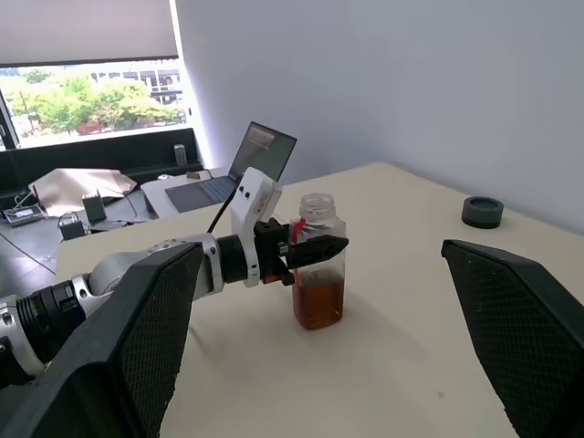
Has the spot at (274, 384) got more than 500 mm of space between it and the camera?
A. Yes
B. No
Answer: B.
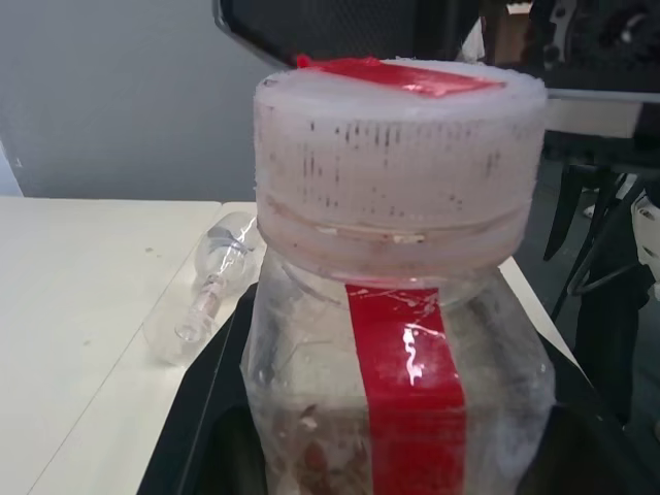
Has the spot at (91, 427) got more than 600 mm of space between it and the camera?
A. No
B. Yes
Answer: A.
